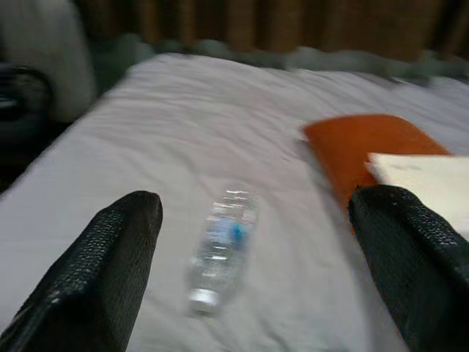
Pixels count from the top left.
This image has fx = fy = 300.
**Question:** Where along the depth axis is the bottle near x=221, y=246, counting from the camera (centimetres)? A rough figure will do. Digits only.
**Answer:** 43

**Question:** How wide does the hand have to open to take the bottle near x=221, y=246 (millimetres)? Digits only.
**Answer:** 65

